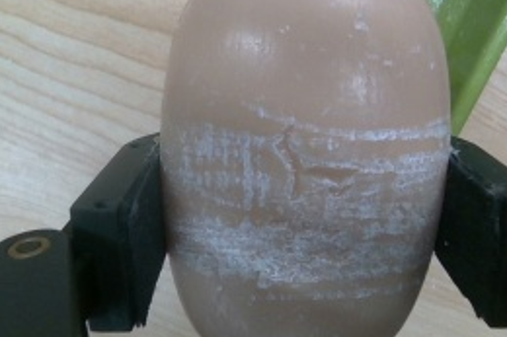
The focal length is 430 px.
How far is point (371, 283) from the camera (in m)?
0.077
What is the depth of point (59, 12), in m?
0.165
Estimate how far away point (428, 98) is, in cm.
7.2
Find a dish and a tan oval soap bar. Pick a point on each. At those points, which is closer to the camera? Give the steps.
Dish: at (484, 4), depth ~ 14.8 cm
Tan oval soap bar: at (303, 158), depth ~ 6.7 cm
Compare the depths: 6.7 < 14.8
Closer: tan oval soap bar
